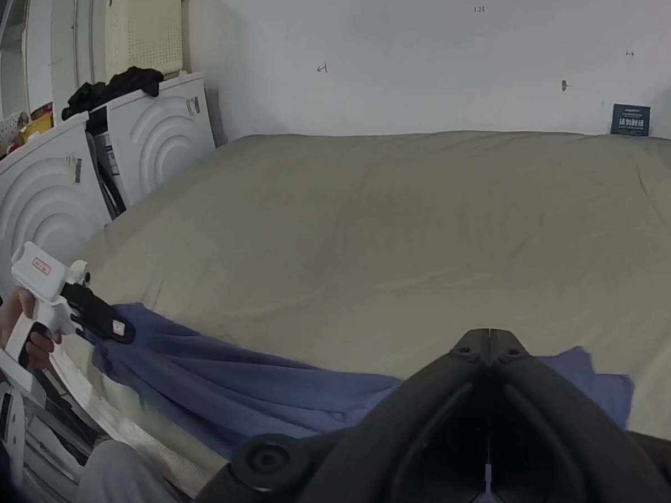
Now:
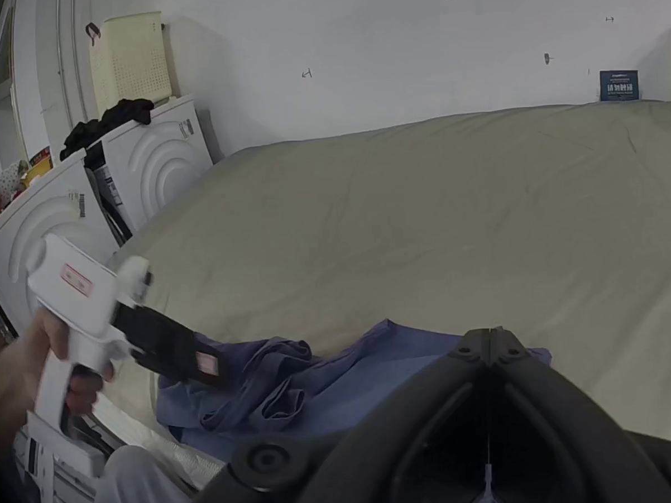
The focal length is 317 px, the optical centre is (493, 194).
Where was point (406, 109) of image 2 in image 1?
[417, 118]
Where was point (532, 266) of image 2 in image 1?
[544, 301]
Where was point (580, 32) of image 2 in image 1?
[599, 64]
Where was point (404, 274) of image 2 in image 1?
[415, 296]
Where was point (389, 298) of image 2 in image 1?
[399, 319]
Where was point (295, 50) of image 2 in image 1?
[314, 43]
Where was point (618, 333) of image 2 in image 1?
[624, 374]
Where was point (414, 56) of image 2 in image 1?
[433, 66]
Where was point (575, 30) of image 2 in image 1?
[595, 61]
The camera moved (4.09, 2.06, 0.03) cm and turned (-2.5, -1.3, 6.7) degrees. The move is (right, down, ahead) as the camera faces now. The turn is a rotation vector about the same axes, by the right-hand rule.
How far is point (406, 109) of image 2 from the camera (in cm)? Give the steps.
Same point in image 1: (417, 118)
Lens distortion: small
With the camera's turn undone = (417, 118) rotated by (2.5, 1.3, -6.7) degrees = (415, 113)
Shift in x = 415 - 406 = 9 px, too small to triangulate
Depth ≈ 121.3 cm
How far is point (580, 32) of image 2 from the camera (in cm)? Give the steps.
Same point in image 1: (599, 64)
Lens distortion: too large to triangulate
Depth ≈ 111.6 cm
